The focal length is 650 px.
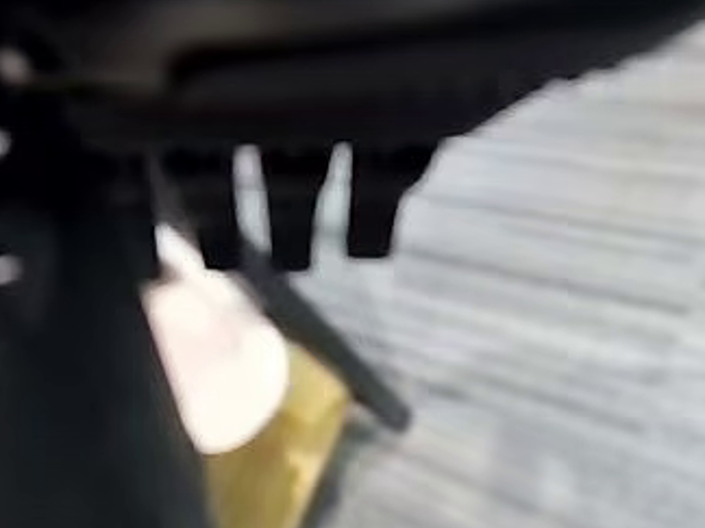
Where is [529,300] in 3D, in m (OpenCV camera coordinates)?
(0.170, 0.036, 0.652)

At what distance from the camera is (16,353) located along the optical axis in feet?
0.219

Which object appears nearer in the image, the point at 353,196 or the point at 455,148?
the point at 353,196

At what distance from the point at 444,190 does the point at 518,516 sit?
34.4 cm

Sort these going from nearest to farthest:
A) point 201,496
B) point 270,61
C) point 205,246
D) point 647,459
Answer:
point 270,61, point 201,496, point 205,246, point 647,459

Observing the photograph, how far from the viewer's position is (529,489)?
1.912 feet

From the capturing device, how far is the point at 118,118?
0.064 meters

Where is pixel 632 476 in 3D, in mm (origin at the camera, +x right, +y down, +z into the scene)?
(229, 177, 562)

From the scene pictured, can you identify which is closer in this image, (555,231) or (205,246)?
(205,246)

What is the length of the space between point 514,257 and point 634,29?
0.632 metres

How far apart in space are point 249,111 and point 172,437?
5.3 cm

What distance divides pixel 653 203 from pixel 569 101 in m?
0.150

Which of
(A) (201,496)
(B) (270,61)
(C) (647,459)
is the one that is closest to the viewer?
(B) (270,61)

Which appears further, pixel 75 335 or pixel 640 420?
pixel 640 420

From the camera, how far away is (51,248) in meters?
0.068

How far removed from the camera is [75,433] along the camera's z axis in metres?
0.076

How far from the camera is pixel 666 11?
0.057m

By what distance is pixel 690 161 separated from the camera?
2.147ft

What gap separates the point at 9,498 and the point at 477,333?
0.607m

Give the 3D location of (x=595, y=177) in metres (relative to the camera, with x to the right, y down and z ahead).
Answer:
(0.241, -0.087, 0.681)

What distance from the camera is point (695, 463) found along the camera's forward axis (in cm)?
55.2

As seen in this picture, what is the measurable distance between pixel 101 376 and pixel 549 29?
62mm

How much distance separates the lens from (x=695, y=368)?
1.905 feet
